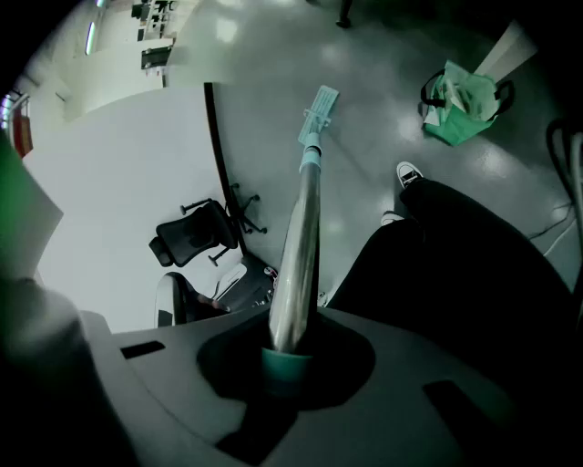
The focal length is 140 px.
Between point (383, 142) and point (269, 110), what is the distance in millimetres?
602

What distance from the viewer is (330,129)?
1.681ft

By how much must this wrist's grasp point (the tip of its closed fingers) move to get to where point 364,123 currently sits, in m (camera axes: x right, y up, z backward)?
(0.290, 0.482, -0.312)

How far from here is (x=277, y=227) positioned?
109.1 centimetres

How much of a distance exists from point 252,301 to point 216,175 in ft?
3.861

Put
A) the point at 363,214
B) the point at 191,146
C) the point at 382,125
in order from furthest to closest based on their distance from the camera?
the point at 191,146 → the point at 363,214 → the point at 382,125

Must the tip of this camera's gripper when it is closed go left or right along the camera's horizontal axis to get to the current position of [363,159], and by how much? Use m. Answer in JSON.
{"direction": "right", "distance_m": 0.304}

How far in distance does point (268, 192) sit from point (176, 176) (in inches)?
29.25

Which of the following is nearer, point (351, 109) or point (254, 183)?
point (351, 109)

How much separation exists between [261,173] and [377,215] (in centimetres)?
75.5

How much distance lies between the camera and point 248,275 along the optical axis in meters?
1.380

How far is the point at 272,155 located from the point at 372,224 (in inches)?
26.86

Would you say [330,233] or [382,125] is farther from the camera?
[330,233]

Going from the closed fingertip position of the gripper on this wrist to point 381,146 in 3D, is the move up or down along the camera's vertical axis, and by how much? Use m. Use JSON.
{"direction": "up", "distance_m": 0.393}

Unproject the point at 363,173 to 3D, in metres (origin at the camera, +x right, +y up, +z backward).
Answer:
(0.308, 0.259, -0.538)

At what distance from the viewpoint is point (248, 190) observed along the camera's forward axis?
1.068 metres

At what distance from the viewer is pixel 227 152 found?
3.191 feet

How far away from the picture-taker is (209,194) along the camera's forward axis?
1.100 m

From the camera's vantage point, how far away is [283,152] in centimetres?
71.0

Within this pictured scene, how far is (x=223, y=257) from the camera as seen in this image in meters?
1.396

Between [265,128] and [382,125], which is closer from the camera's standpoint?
[382,125]

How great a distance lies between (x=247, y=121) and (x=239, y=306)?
1454 mm

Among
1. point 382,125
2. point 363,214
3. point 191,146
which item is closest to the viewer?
point 382,125

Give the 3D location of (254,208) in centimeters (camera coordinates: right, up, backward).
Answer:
(-32.6, 20.9, -114.3)

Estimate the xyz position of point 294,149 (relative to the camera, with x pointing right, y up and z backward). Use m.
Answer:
(0.011, 0.443, -0.662)

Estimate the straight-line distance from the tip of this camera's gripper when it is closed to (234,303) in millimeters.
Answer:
1310

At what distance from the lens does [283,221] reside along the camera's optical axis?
39.77 inches
